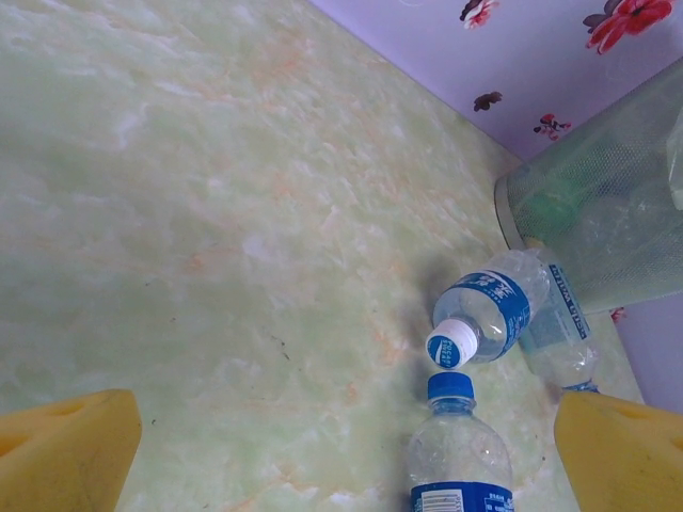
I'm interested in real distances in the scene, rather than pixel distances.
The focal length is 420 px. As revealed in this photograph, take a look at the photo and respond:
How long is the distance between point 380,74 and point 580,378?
376 mm

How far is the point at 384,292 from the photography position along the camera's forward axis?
1.047 ft

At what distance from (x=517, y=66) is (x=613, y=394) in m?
0.45

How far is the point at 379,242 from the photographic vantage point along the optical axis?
34.0cm

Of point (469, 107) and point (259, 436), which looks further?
point (469, 107)

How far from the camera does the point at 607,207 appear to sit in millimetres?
421

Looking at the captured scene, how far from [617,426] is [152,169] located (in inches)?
9.26

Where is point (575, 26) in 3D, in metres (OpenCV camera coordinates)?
(0.294, -0.288, 0.520)

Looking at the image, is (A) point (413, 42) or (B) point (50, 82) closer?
(B) point (50, 82)

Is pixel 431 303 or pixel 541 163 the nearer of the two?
pixel 431 303

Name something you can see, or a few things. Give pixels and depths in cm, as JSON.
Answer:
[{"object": "blue-capped bottle", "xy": [459, 453], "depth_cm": 23.7}, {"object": "white-capped bottle", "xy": [491, 310], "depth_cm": 29.9}]

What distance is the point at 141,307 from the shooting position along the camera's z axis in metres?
0.20

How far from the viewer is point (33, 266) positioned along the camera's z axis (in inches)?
6.94

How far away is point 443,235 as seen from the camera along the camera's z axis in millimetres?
413

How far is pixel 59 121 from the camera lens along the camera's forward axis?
209 millimetres

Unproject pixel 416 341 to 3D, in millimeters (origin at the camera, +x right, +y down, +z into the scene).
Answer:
(57, 66, 320)

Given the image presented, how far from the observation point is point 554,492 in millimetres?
356

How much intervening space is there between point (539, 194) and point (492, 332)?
25.4cm
